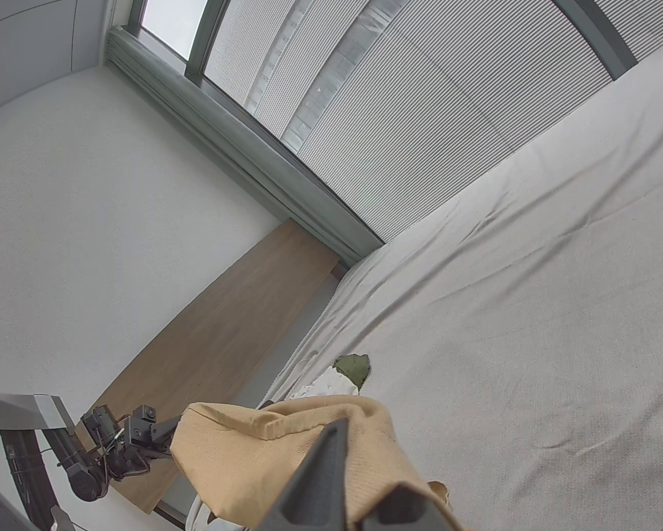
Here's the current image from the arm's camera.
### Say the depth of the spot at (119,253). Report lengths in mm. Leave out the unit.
1015

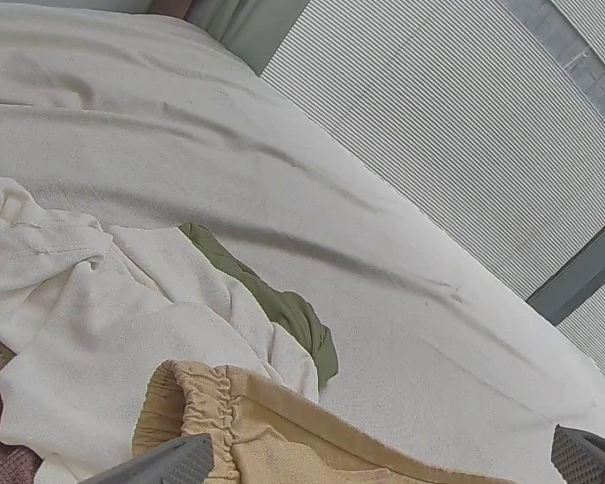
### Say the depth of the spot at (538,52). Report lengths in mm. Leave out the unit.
801

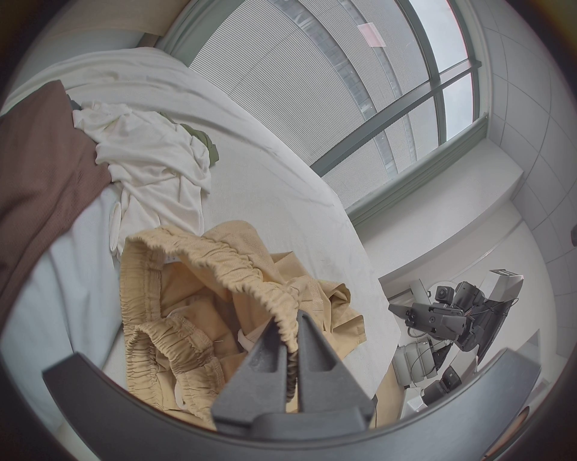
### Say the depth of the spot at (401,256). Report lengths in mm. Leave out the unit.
1651

